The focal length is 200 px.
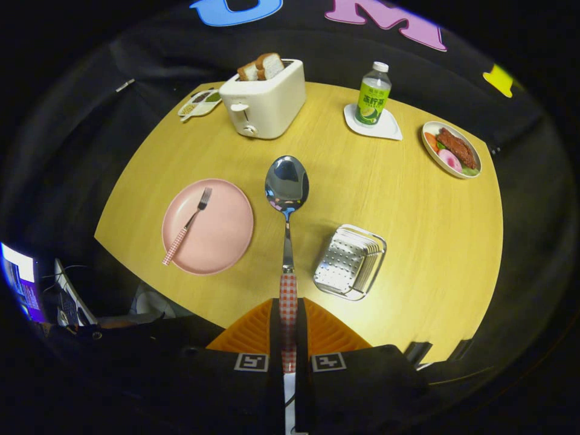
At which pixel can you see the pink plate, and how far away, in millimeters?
(208,225), 374 millimeters

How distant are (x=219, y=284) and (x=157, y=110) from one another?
3.395ft

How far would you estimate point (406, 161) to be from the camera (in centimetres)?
38.1

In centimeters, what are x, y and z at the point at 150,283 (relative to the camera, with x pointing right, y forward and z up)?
(-31.9, 34.7, -16.7)

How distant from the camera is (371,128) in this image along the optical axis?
412 mm

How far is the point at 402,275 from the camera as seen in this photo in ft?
1.00

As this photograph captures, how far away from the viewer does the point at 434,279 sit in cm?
29.2

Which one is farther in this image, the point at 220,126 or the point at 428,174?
the point at 220,126

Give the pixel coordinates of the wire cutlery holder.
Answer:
[350,261]

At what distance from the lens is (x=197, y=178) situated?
42.1cm

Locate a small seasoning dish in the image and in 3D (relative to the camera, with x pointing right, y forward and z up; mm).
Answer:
[199, 103], at (-310, 523, 455)

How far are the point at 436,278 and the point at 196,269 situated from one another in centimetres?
47.3

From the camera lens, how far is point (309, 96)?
19.37 inches

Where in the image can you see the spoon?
(286,200)

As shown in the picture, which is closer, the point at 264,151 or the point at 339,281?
the point at 339,281

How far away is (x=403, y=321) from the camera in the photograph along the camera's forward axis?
273 mm

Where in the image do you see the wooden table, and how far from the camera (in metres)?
[412, 241], 0.324 metres

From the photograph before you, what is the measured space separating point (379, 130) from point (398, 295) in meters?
0.42

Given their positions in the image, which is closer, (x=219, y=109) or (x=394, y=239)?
(x=394, y=239)

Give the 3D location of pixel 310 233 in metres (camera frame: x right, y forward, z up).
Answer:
(0.036, 0.354, -0.033)

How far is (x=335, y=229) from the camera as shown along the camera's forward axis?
351 millimetres

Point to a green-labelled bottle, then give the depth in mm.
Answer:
[373, 95], 308 mm
